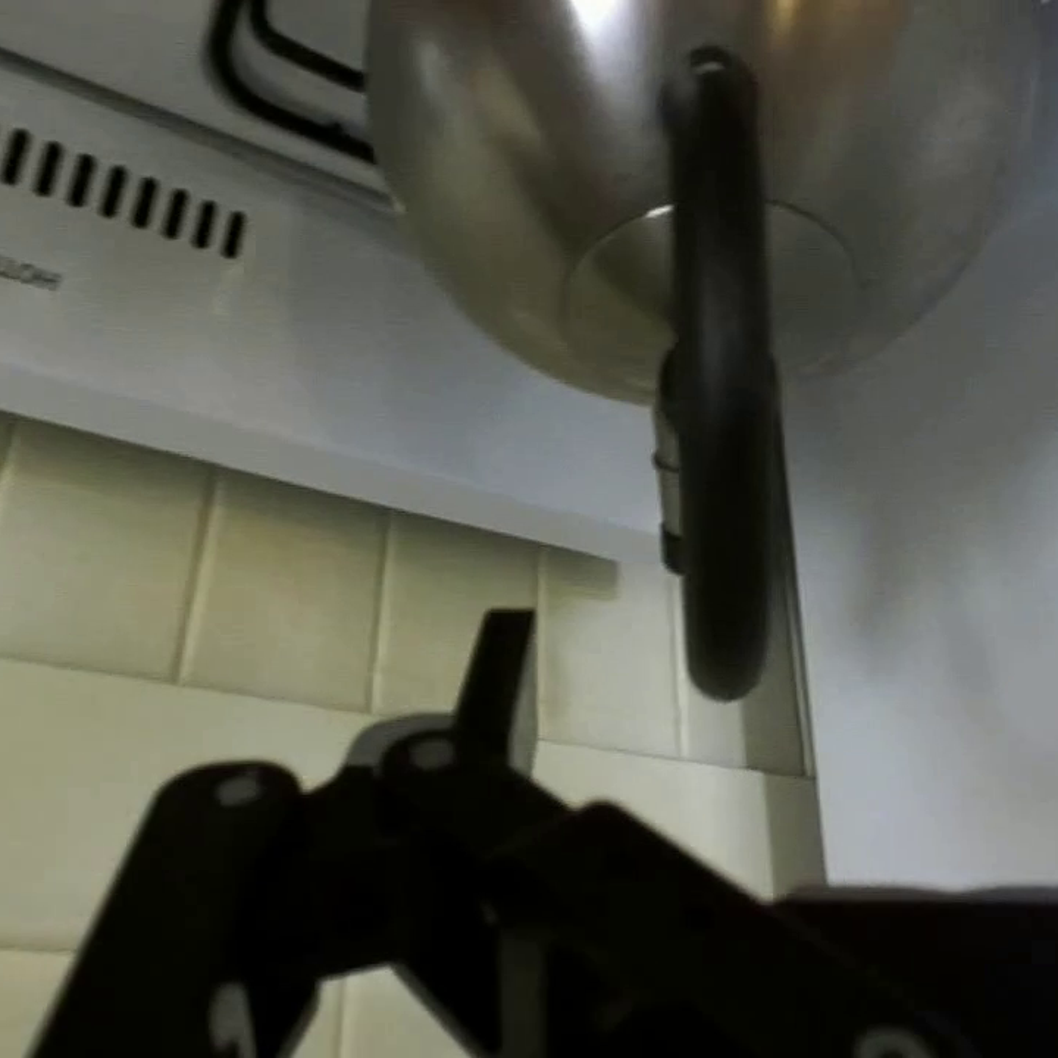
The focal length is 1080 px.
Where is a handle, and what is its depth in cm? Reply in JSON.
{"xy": [722, 372], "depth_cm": 20.3}
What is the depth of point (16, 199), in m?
0.375
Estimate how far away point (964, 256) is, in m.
0.297
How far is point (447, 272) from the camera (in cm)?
30.7
